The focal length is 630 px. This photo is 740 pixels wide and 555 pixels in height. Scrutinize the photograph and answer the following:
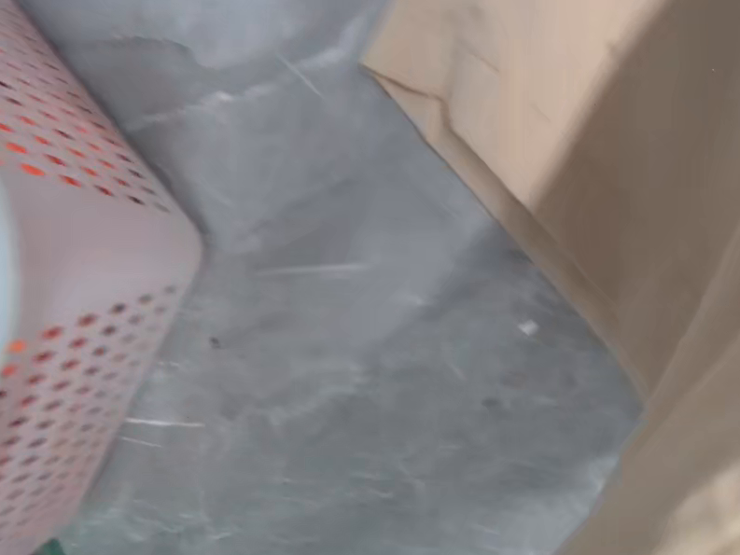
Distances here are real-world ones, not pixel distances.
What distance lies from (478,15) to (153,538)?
0.966 feet

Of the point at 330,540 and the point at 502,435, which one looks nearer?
the point at 502,435

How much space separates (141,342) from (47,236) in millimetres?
92

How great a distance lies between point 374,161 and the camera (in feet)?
0.804

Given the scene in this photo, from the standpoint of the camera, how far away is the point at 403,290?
0.241 m

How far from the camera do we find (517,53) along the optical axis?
0.204 metres

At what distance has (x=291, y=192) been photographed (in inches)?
10.76

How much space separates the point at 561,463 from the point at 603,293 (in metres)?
0.057

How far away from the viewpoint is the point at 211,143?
11.84 inches

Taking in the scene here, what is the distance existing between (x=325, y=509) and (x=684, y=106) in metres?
0.207

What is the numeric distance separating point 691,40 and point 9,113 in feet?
0.784

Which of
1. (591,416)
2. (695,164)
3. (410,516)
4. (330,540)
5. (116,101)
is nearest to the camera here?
(695,164)

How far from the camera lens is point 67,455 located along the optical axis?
0.317 m

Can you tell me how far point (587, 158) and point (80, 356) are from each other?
8.03 inches

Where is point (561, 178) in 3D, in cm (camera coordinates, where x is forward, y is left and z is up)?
(19.7, -6.3, 3.0)

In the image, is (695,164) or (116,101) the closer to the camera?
(695,164)

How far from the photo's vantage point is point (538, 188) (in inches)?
7.99

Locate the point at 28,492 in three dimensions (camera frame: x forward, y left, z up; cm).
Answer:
(30.8, 14.5, -9.0)

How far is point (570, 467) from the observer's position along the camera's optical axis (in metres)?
0.202

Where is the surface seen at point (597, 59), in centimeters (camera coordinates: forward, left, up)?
(18.6, -7.1, 6.3)

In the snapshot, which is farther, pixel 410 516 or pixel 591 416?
pixel 410 516

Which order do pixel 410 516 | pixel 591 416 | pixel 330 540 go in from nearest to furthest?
pixel 591 416
pixel 410 516
pixel 330 540

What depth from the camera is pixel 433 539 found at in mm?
241
